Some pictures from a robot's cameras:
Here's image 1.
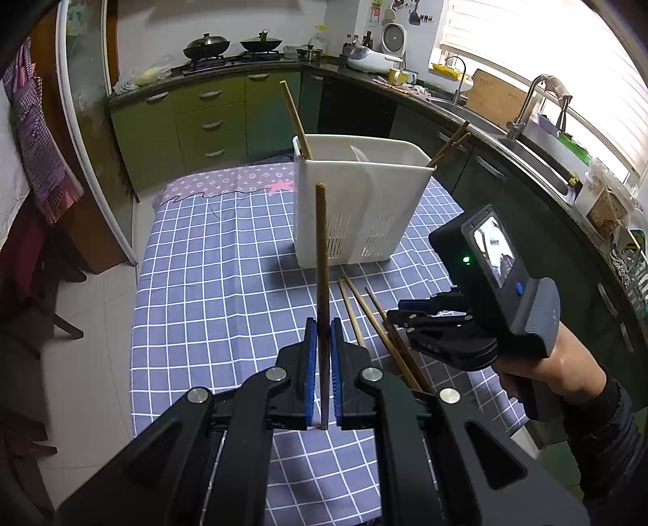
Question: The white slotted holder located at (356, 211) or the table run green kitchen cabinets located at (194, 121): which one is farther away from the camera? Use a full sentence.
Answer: Of the white slotted holder located at (356, 211) and the table run green kitchen cabinets located at (194, 121), the more remote from the camera is the table run green kitchen cabinets.

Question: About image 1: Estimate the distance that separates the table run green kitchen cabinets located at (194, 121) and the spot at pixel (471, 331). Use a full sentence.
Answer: In the real scene, the table run green kitchen cabinets located at (194, 121) and the spot at pixel (471, 331) are separated by 170.4 cm, point to point.

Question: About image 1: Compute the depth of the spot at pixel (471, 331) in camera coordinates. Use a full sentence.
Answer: The spot at pixel (471, 331) has a depth from the camera of 16.3 cm.

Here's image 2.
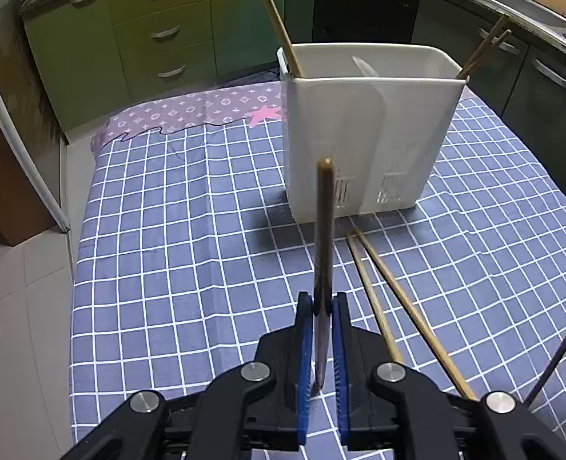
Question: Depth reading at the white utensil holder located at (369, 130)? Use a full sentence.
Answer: The camera is separated from the white utensil holder located at (369, 130) by 25.5 cm.

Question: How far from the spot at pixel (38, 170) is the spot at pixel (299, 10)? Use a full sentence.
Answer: In the real scene, the spot at pixel (299, 10) and the spot at pixel (38, 170) are separated by 136.5 cm, point to point.

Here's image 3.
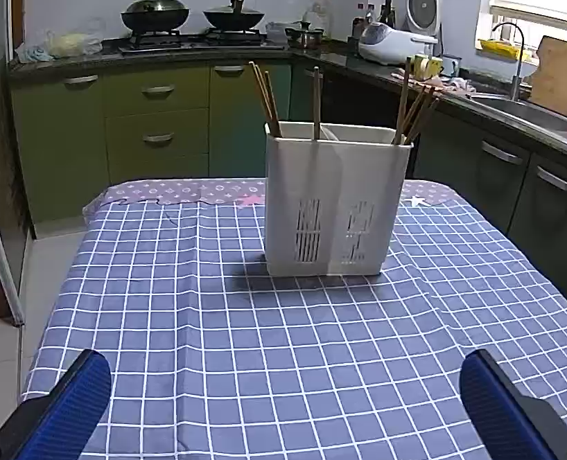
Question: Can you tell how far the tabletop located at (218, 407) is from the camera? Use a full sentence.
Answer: From the lens, the tabletop located at (218, 407) is about 31.0 cm away.

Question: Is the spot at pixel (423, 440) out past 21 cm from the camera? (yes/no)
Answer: yes

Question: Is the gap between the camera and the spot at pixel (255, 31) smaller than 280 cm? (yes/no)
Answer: yes

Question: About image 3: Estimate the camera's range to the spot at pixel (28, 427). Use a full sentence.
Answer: In camera coordinates, the spot at pixel (28, 427) has a depth of 7.2 cm.

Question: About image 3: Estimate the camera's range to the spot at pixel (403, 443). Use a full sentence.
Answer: The spot at pixel (403, 443) is at a depth of 28.7 cm.

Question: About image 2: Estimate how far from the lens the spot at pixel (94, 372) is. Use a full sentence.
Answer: The distance from the camera to the spot at pixel (94, 372) comes out to 25.2 cm.

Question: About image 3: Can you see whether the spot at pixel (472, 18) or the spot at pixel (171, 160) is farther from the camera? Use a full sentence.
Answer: Comparing the spot at pixel (171, 160) and the spot at pixel (472, 18), the more distant object is the spot at pixel (171, 160).

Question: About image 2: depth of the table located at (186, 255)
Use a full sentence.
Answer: The z-distance from the camera to the table located at (186, 255) is 32.4 cm.

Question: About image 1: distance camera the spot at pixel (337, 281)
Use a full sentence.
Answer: The depth of the spot at pixel (337, 281) is 31.7 cm.

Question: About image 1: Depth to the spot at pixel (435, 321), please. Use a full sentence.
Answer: The depth of the spot at pixel (435, 321) is 20.4 cm.

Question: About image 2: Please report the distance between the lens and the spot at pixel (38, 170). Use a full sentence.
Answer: The depth at the spot at pixel (38, 170) is 108.9 cm.

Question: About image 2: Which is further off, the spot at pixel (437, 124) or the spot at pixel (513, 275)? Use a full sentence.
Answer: Between the spot at pixel (437, 124) and the spot at pixel (513, 275), the greater distance from the camera belongs to the spot at pixel (513, 275).

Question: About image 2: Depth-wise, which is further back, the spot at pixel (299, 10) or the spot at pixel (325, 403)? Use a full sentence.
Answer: Between the spot at pixel (299, 10) and the spot at pixel (325, 403), the object deeper in the scene is the spot at pixel (299, 10).

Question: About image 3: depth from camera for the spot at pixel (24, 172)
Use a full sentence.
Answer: The spot at pixel (24, 172) has a depth from the camera of 160.1 cm.

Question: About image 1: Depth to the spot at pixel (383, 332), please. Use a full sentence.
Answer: The camera sees the spot at pixel (383, 332) at a depth of 27.7 cm.

